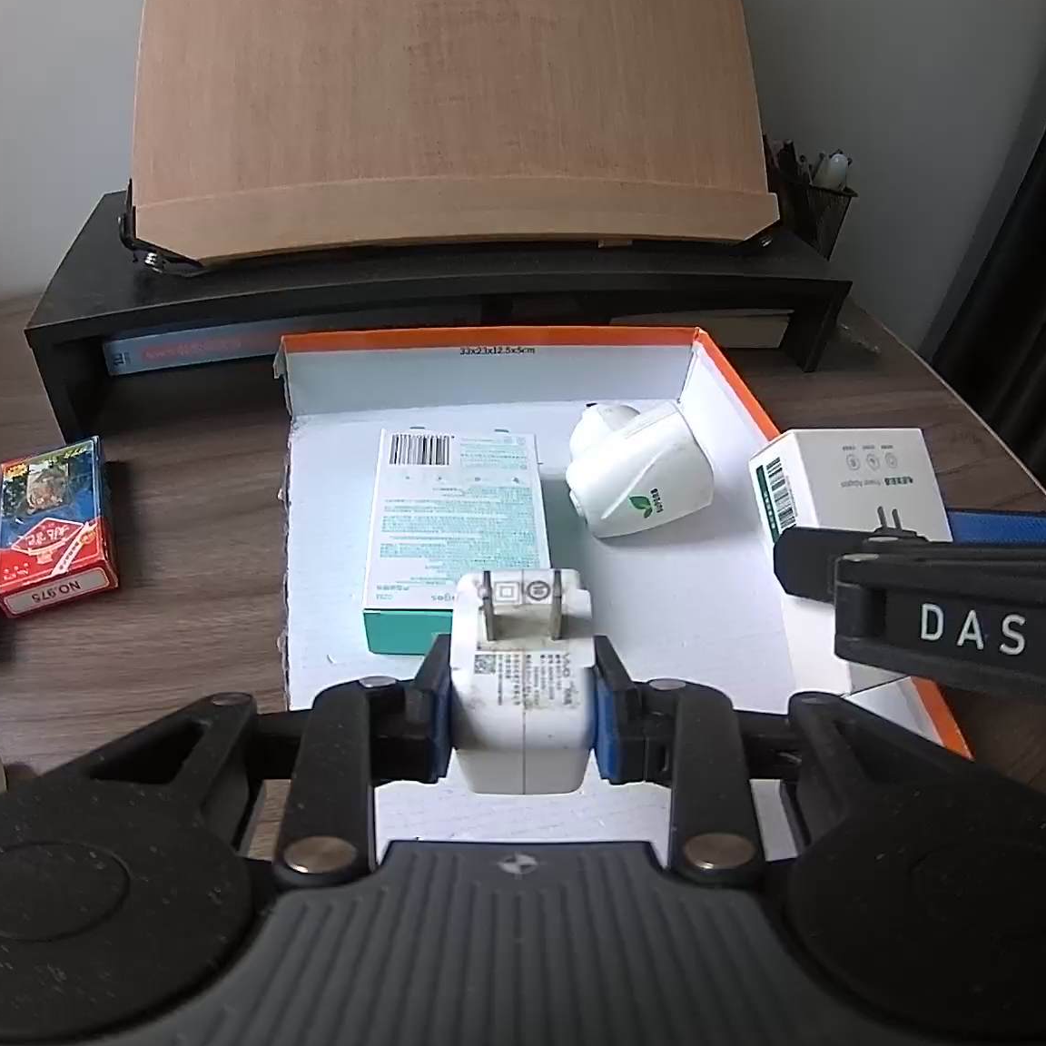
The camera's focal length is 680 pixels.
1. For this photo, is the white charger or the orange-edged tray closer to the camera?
white charger
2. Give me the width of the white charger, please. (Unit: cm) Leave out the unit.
2.6
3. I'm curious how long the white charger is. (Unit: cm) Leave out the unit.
4.4
